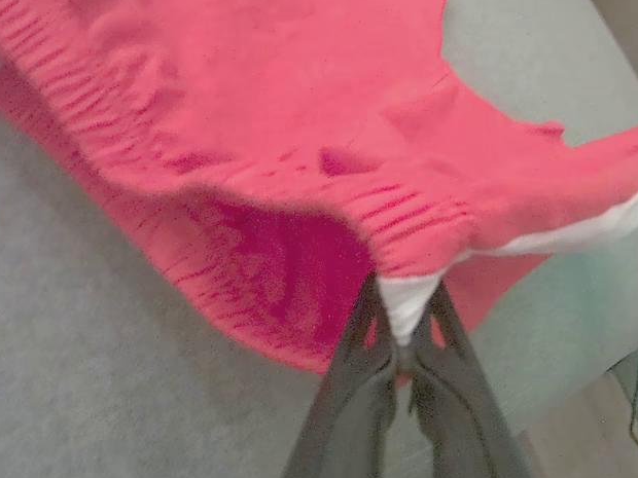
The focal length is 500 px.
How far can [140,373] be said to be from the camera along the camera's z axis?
0.591 feet

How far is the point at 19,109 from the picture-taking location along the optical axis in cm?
17.8

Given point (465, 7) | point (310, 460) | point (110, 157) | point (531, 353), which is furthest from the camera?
point (465, 7)

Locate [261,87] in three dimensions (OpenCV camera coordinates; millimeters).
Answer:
(-23, -63, 216)

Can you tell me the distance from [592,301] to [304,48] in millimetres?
274

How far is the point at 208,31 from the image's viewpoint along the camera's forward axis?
0.218 meters

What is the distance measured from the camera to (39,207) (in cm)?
18.0

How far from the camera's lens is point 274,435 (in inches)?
7.82

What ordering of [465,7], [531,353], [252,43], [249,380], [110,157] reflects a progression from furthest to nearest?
1. [465,7]
2. [531,353]
3. [252,43]
4. [249,380]
5. [110,157]

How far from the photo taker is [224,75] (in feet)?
0.692

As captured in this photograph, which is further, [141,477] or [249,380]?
[249,380]

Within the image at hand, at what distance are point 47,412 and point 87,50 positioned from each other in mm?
111

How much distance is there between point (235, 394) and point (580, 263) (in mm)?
282

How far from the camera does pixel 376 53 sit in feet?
0.863

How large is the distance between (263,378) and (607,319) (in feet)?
0.951

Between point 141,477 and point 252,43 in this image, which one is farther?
point 252,43

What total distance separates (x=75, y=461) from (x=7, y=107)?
4.53 inches

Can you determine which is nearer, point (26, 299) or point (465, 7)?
point (26, 299)

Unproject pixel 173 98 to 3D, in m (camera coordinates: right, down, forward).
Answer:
(-0.049, -0.049, 0.183)

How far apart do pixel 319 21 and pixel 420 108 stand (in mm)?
69

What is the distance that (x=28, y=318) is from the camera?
16.8 centimetres

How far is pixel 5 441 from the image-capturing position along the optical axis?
15.7cm

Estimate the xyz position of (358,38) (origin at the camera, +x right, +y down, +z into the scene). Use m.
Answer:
(0.021, -0.105, 0.263)
